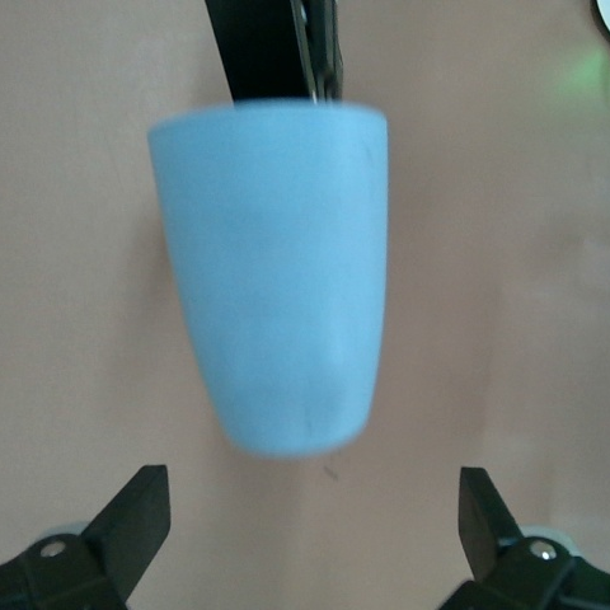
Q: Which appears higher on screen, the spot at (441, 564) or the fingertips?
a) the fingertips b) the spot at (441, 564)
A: a
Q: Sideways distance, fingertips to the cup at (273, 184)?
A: left 0.9 centimetres
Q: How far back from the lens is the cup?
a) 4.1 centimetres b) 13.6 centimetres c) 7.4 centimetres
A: b
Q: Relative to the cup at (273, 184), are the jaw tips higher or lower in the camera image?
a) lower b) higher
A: a
